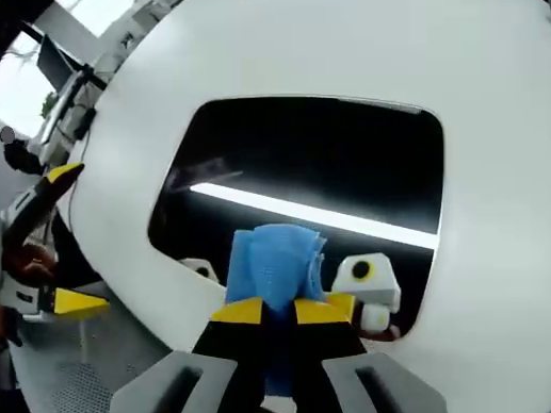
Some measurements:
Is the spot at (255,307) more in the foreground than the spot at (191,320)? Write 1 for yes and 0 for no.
1
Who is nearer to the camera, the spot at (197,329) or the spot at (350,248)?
the spot at (350,248)
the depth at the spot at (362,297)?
0.112 metres
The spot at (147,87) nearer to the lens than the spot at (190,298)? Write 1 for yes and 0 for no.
0
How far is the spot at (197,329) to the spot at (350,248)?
0.132 metres
